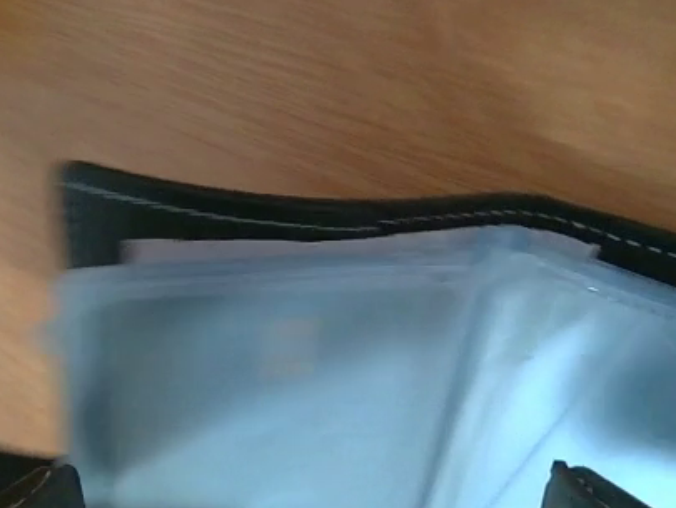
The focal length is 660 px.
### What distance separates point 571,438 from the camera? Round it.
12 cm or so.

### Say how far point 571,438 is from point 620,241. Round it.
Close to 4 cm.

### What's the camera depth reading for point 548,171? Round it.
About 12 cm from the camera.

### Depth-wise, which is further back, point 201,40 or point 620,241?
Point 201,40.

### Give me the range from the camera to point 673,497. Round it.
Depth: 11 cm.

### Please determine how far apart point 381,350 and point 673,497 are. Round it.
About 6 cm, straight-line.

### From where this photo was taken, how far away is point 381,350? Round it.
Approximately 12 cm.

